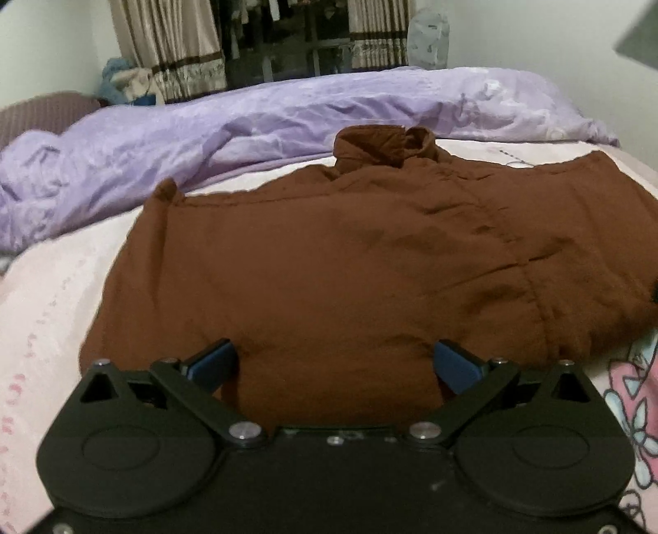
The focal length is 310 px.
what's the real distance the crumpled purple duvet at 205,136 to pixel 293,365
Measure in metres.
0.469
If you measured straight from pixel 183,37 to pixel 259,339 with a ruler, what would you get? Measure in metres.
2.480
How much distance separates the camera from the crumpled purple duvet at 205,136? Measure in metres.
0.461
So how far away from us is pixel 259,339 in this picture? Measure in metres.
0.149
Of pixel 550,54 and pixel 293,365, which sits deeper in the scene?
pixel 550,54
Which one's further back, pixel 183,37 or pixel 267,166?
pixel 183,37
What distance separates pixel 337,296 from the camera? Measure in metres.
0.165
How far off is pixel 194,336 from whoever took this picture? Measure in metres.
0.155
